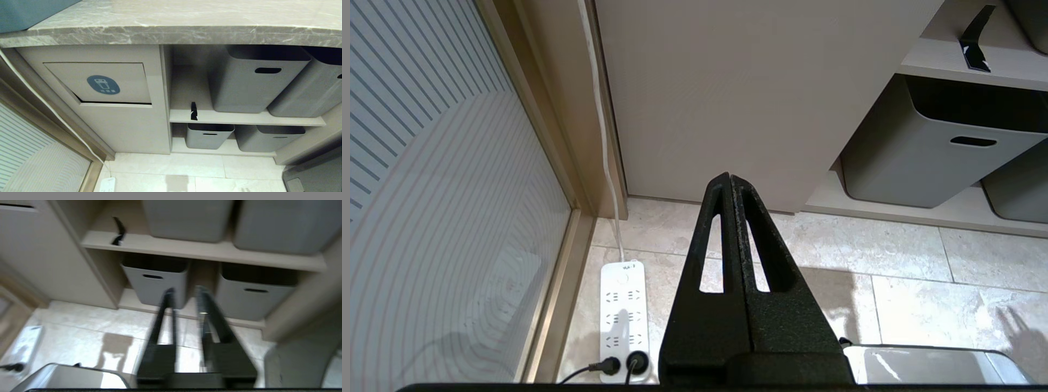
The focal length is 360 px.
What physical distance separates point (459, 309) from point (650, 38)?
0.385 metres

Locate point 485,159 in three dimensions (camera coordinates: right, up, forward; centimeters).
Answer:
(-22.7, 4.2, 37.8)

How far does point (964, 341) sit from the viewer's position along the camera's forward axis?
2.439 feet

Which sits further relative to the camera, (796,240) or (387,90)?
(796,240)

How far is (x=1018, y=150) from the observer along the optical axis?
0.633 meters

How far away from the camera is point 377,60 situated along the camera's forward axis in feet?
0.786

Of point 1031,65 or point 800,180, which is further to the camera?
point 800,180

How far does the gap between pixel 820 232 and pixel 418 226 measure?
2.495ft

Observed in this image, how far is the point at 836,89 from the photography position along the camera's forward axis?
51.4 cm

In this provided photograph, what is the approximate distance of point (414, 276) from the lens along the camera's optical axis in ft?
0.981

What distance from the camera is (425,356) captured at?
1.072 ft

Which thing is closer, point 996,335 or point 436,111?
point 436,111

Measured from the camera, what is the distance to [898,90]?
63.3 cm

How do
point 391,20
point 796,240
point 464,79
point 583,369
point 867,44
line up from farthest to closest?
point 796,240
point 583,369
point 867,44
point 464,79
point 391,20

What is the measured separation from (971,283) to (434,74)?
40.87 inches

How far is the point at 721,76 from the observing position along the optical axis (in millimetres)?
507

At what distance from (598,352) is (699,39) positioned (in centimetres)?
58.7

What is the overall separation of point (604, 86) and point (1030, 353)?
1000 mm

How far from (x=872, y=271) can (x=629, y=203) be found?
584 millimetres

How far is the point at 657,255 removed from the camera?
0.789 meters

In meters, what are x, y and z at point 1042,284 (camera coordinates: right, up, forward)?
(0.809, -0.199, 0.826)

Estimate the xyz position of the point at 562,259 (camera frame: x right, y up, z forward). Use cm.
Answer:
(-25.4, -11.2, 66.2)

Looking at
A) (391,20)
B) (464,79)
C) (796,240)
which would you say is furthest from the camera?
(796,240)
